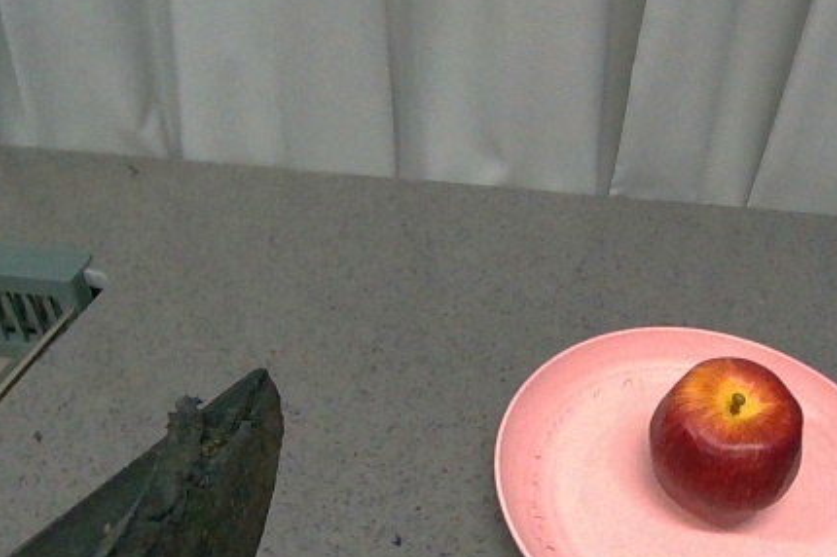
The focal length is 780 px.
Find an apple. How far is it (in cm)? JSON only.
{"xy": [727, 425], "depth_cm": 38.4}
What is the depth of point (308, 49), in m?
0.68
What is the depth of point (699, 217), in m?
0.70
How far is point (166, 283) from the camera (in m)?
0.58
